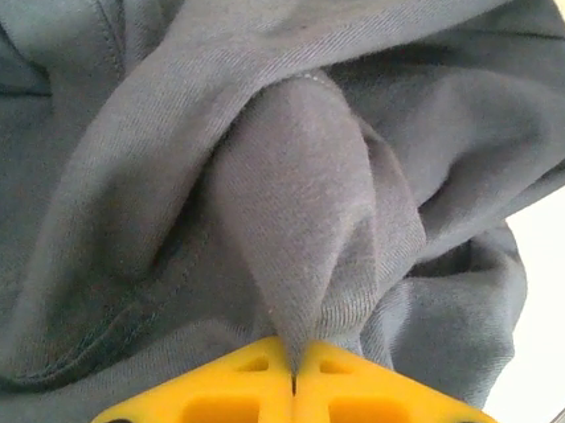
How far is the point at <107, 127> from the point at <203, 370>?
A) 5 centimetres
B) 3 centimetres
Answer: A
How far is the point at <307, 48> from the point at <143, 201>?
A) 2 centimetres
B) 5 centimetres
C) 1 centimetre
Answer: B
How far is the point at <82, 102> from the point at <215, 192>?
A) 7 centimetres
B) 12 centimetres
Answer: A
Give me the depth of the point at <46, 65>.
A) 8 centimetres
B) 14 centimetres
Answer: B
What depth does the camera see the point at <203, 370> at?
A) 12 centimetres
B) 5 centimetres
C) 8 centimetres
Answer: C
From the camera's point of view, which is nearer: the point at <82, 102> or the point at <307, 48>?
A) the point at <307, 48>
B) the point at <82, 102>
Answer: A
